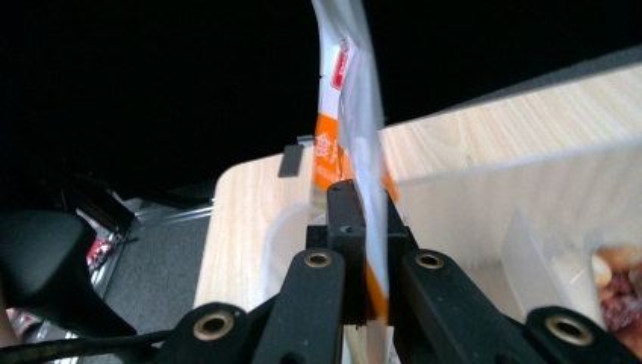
### Now determine: the spot at column 147, row 210 or the spot at column 470, row 205, which is farther from the camera?
Options: the spot at column 147, row 210 | the spot at column 470, row 205
the spot at column 147, row 210

### How far do you reckon the spot at column 613, row 146 is from the spot at column 470, row 205?
Options: 7.3 centimeters | 4.1 centimeters
7.3 centimeters

### How long would a straight line from the spot at column 367, row 252 to the spot at column 557, row 266 be?
Options: 11.5 centimeters | 37.6 centimeters | 6.4 centimeters | 20.8 centimeters
20.8 centimeters

### Estimate, in the real 3D scene, the distance from the spot at column 147, row 210 to the spot at column 592, row 117.
Options: 45.7 centimeters | 237.4 centimeters | 79.2 centimeters | 137.1 centimeters
137.1 centimeters

### Given the spot at column 592, row 117 and the spot at column 557, row 266, return the one farther from the camera.
Options: the spot at column 557, row 266 | the spot at column 592, row 117
the spot at column 592, row 117

